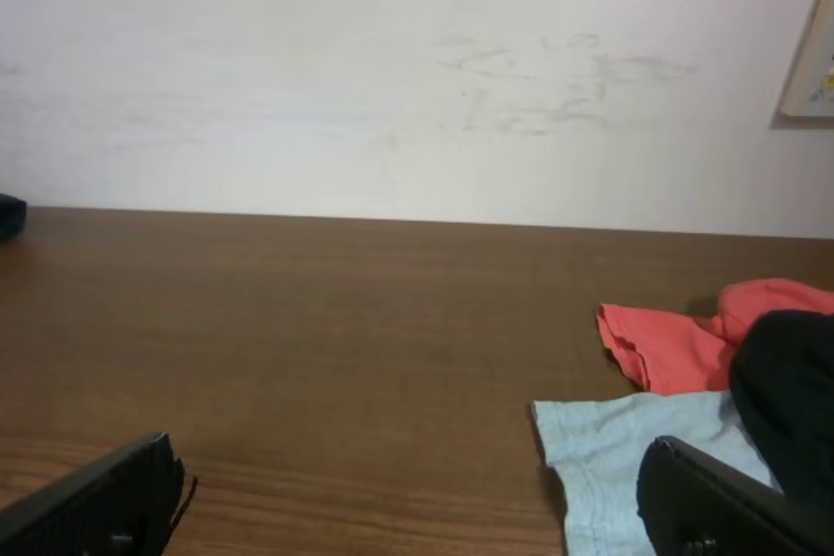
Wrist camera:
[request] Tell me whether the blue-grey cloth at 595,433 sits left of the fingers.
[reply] No
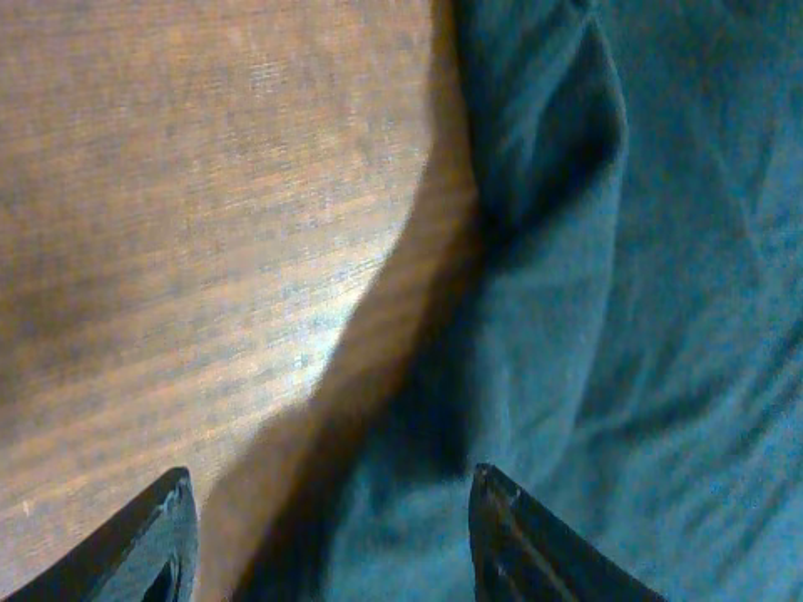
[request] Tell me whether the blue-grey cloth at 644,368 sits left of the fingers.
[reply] No
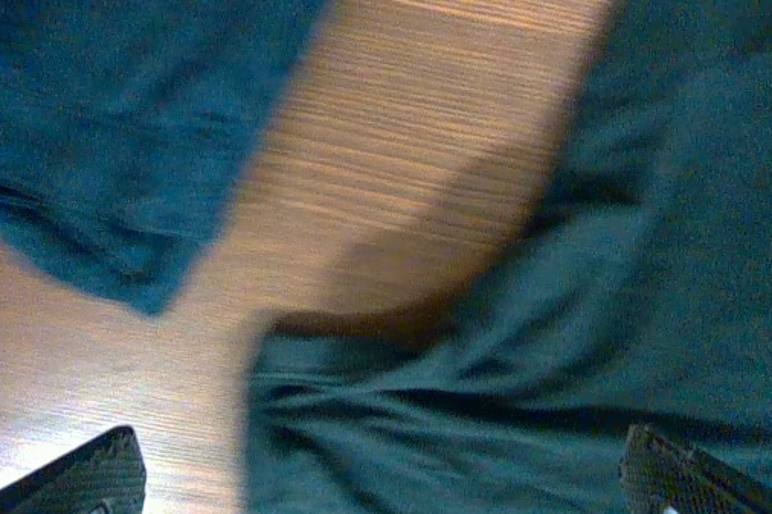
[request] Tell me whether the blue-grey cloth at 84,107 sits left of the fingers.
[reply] Yes
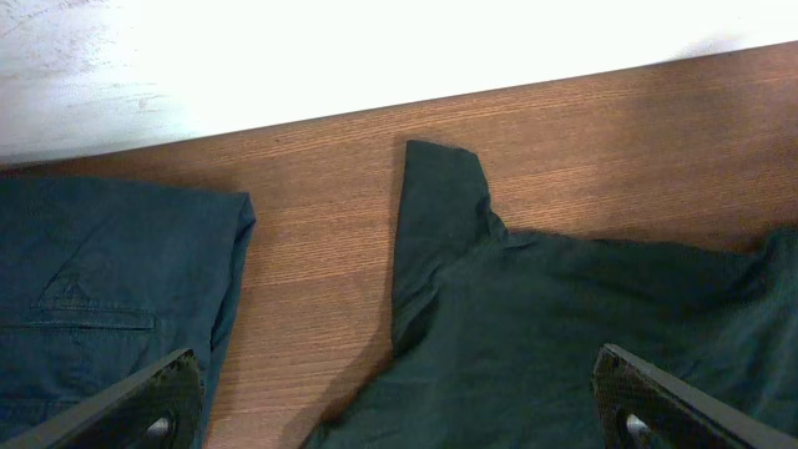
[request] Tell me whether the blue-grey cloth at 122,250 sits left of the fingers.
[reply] Yes
